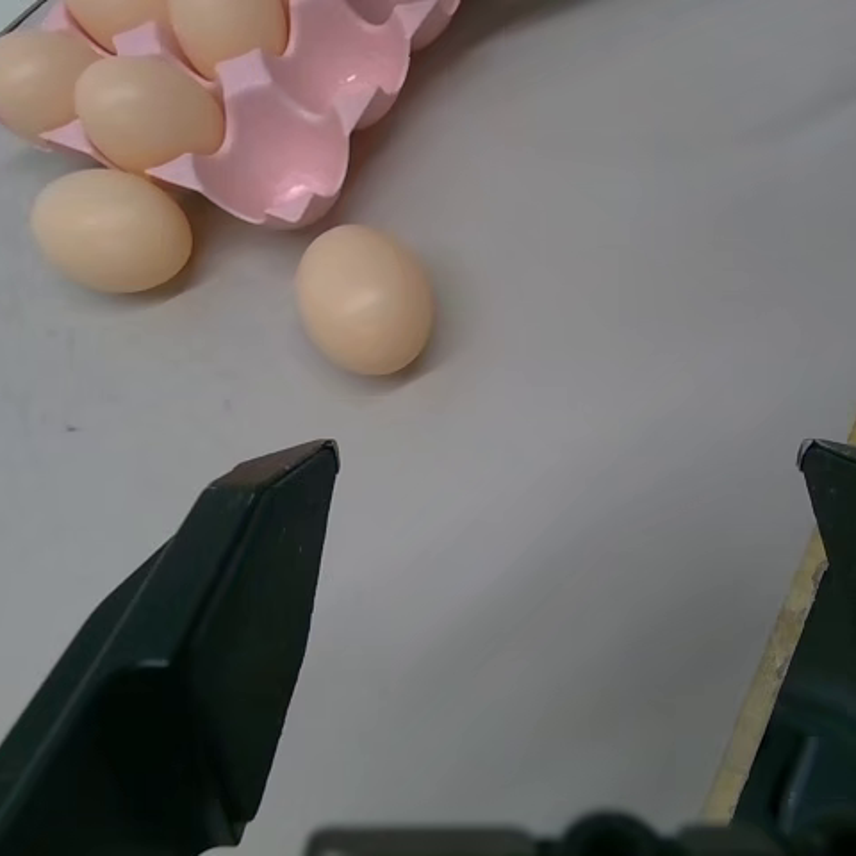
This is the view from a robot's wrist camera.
<question>Can the hand, opened 2.8 cm, get around the egg at (364, 286)? (Y/N)</question>
<answer>N</answer>
